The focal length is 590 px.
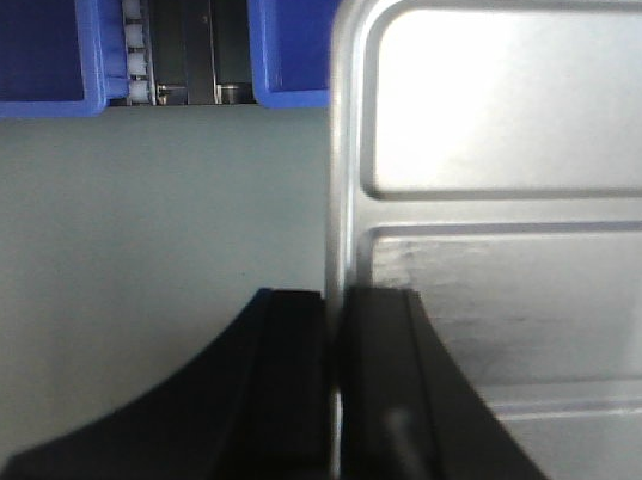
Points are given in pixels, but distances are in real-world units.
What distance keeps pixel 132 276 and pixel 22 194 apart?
0.21 meters

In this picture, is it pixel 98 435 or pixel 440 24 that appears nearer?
pixel 98 435

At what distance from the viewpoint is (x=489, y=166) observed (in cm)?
12.5

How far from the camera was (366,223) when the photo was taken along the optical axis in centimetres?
12.6

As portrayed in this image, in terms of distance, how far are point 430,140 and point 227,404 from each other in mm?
71

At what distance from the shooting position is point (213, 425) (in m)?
0.07

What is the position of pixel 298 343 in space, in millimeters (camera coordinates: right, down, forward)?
(-4, 17, 99)

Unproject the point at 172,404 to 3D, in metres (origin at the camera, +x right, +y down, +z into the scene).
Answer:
(-0.019, 0.021, 0.076)

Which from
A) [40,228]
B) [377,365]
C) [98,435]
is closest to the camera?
[98,435]

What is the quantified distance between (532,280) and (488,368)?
23 millimetres

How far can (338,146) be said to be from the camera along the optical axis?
116mm

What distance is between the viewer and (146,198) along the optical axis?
925mm

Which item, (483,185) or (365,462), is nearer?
(365,462)

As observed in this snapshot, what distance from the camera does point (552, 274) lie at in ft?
0.44

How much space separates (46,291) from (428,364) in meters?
0.95

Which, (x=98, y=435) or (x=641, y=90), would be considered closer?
(x=98, y=435)

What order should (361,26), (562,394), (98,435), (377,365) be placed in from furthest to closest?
(562,394)
(361,26)
(377,365)
(98,435)

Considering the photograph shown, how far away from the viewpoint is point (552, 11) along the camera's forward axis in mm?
116

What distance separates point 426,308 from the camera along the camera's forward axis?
13.3 cm

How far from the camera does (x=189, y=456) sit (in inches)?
2.49

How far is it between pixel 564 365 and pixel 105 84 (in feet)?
2.21

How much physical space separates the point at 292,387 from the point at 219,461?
0.082ft

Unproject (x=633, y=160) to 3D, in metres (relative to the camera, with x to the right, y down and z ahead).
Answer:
(0.067, -0.017, 0.127)
